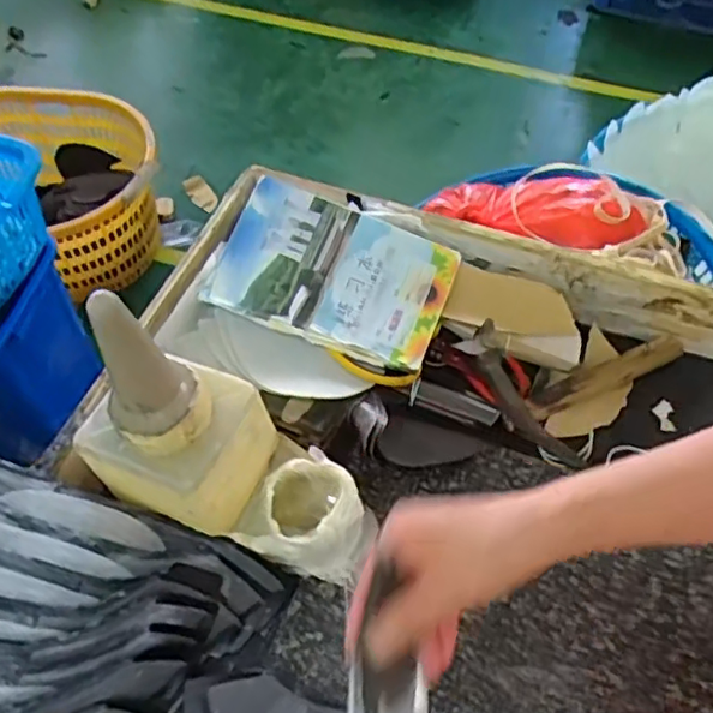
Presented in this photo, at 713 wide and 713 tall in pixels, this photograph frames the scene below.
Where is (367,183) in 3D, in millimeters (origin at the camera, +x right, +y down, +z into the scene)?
(29, -437, 1815)

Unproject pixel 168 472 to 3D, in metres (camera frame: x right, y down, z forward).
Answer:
(-0.135, 0.083, 0.516)

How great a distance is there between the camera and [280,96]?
6.713 ft

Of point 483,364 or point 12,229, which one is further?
point 12,229

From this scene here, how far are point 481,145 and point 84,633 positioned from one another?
1569mm

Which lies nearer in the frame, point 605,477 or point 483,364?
point 605,477

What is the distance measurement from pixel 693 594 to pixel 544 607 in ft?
0.39

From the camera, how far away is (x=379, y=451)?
1.968 ft

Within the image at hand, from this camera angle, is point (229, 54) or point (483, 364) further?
point (229, 54)

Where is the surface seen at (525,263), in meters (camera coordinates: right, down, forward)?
(0.164, -0.090, 0.699)

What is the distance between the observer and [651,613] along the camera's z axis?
0.56 m

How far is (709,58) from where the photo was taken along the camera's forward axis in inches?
76.55

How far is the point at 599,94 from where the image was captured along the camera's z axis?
6.372 ft

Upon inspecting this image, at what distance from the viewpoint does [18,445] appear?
131.5cm

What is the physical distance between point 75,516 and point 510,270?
1.481 ft

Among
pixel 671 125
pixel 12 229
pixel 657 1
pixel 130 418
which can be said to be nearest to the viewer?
pixel 130 418

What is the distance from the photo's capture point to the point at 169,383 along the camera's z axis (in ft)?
1.61

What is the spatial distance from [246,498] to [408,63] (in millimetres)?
1785

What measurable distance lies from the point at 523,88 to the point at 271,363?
1.63 m

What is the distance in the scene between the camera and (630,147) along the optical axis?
4.131 feet

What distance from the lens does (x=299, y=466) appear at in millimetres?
576

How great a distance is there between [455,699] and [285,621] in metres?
0.14

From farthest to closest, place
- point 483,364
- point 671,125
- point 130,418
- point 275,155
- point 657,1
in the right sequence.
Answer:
point 657,1 > point 275,155 > point 671,125 > point 483,364 > point 130,418
